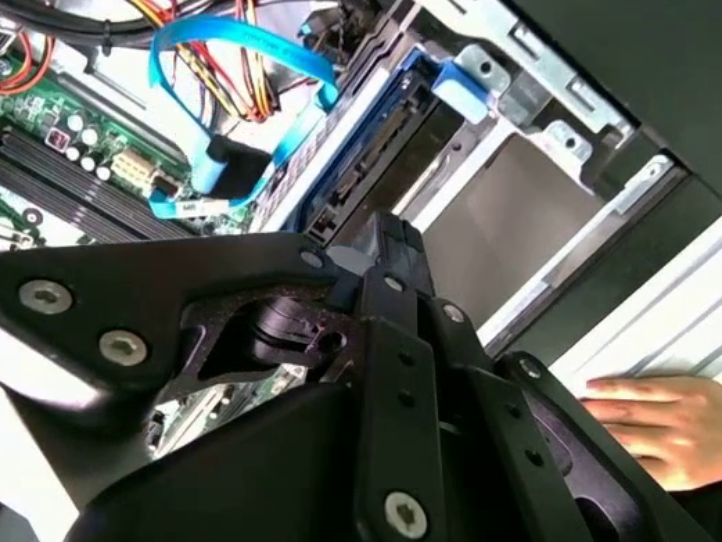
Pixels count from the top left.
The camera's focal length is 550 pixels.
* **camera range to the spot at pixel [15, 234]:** 32 cm.
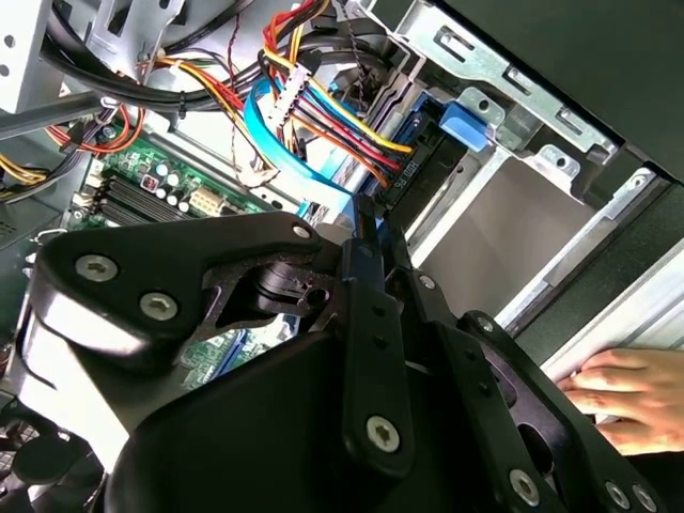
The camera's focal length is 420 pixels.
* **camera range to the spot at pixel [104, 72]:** 21 cm.
